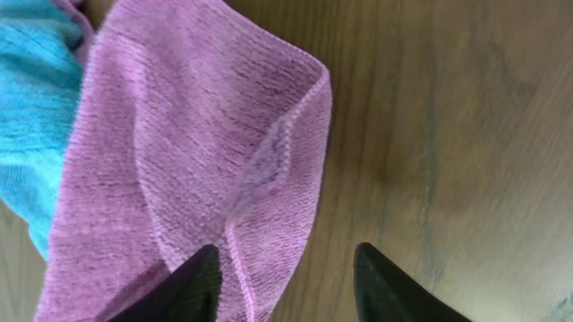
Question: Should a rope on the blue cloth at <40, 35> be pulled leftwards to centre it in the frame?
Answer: no

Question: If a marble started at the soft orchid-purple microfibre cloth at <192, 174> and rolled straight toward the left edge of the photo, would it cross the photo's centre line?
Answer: no

